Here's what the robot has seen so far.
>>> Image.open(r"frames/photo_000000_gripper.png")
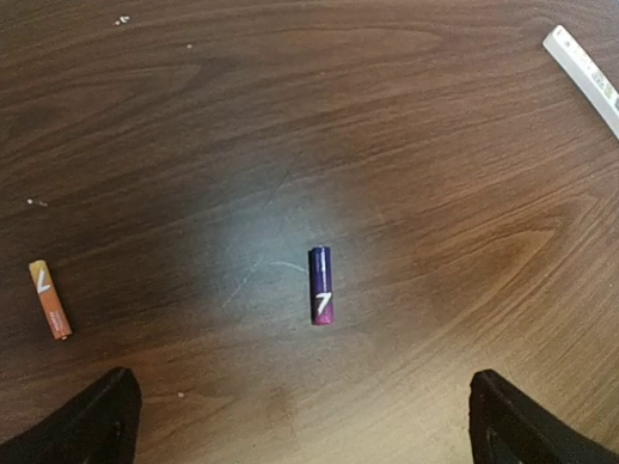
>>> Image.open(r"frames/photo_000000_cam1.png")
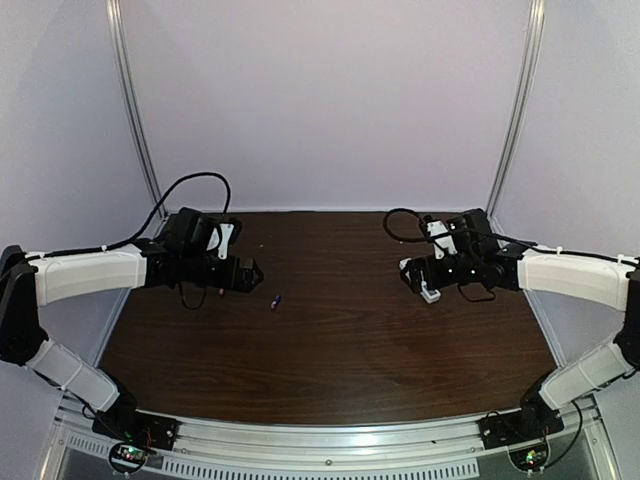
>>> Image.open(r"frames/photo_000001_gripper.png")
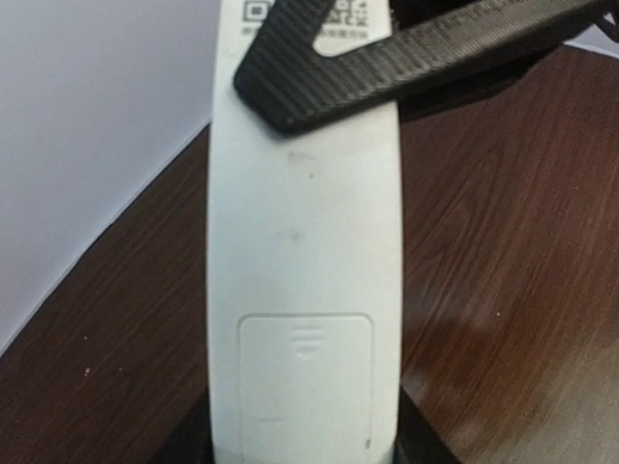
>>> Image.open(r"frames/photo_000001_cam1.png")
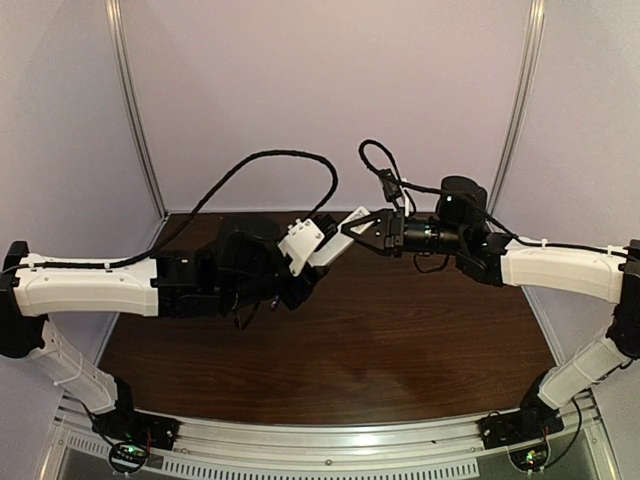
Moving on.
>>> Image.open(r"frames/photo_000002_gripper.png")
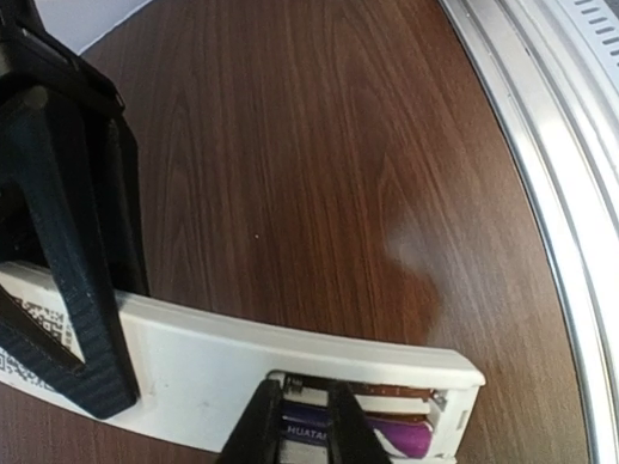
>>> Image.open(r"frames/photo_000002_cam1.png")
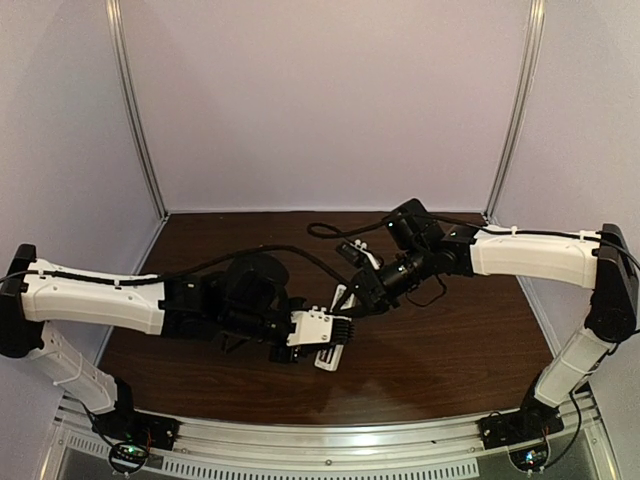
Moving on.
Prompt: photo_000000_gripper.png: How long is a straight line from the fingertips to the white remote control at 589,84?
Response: approximately 42.4 centimetres

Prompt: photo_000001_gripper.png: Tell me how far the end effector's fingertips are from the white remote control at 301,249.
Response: approximately 4.8 centimetres

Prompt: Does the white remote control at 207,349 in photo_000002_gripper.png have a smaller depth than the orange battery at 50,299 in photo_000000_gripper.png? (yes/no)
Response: yes

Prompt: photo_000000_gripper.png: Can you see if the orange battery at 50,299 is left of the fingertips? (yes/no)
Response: yes

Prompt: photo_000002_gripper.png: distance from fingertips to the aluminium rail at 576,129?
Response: approximately 24.3 centimetres

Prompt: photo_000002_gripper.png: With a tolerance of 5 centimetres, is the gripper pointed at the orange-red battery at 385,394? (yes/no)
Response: yes

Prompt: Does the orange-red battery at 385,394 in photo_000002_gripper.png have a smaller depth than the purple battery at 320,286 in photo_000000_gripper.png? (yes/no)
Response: yes

